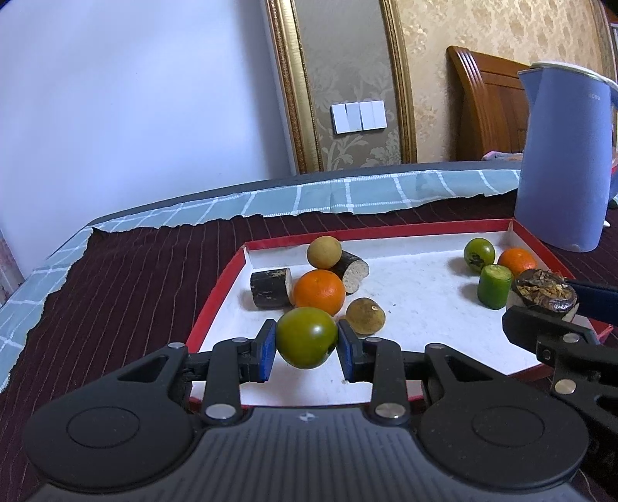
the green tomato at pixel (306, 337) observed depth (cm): 13.4
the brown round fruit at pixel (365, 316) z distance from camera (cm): 21.0
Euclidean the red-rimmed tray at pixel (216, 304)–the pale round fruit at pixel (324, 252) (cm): 10.4
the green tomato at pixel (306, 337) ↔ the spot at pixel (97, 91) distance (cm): 102.6
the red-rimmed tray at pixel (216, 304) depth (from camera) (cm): 24.3
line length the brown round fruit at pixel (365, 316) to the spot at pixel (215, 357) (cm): 14.2
